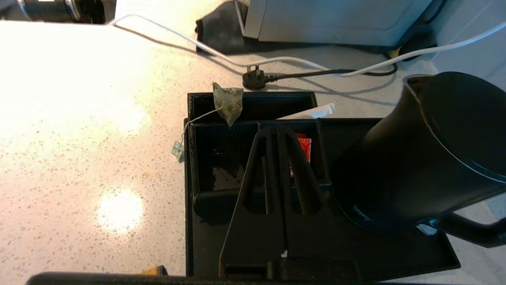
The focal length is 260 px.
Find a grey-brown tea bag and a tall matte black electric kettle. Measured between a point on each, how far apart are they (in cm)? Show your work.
Grey-brown tea bag: pixel (227, 103), depth ≈ 27.2 cm
Tall matte black electric kettle: pixel (427, 158), depth ≈ 22.2 cm
Offset across the image ≈ 18.8 cm
Depth offset = 27.2 - 22.2 = 5.0 cm
Total distance = sqrt(offset across the image^2 + depth offset^2) = sqrt(18.8^2 + 5.0^2) = 19.5 cm
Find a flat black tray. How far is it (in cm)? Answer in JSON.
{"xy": [395, 253], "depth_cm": 33.9}
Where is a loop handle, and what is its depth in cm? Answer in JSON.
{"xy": [470, 231], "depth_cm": 29.6}
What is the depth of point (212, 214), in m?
0.305
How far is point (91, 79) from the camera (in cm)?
38.1
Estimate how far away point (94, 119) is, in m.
0.350
